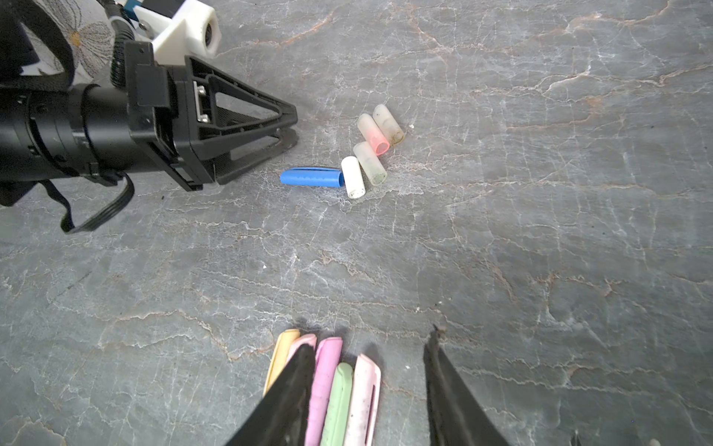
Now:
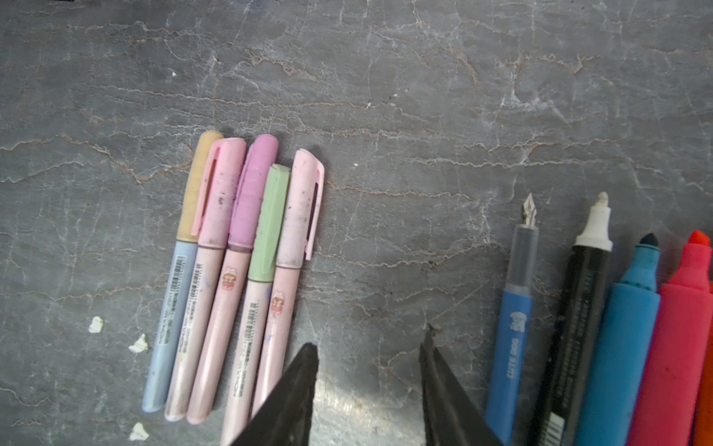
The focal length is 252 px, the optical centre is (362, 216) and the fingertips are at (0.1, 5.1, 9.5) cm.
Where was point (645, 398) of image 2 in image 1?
out of view
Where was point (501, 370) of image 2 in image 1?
out of view
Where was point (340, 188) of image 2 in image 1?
[394, 390]
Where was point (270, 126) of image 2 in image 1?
[336, 320]
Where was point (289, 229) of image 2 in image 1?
[351, 437]
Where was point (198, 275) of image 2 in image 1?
out of view
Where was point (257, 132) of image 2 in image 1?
[325, 324]
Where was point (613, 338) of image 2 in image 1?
out of view
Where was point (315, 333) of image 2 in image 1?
out of view
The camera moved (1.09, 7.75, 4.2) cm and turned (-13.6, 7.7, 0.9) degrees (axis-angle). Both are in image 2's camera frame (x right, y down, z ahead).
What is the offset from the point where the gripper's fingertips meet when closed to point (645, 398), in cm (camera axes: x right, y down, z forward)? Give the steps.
In image 1: out of view, so can't triangulate
Estimated depth ~ 10.4 cm
Right of the camera ~ 11.7 cm
Down from the camera ~ 7.1 cm
Offset = (right, down, depth) - fingertips = (11.7, 7.1, 10.4) - (0.1, 5.1, 9.5) = (11.6, 2.0, 0.9) cm
Between the fingers? no
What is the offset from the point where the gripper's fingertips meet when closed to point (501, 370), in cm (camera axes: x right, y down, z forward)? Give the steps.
In image 1: out of view, so can't triangulate
Estimated depth ~ 11.2 cm
Right of the camera ~ 6.2 cm
Down from the camera ~ 6.4 cm
Offset = (right, down, depth) - fingertips = (6.2, 6.4, 11.2) - (0.1, 5.1, 9.5) = (6.1, 1.3, 1.7) cm
Between the fingers? no
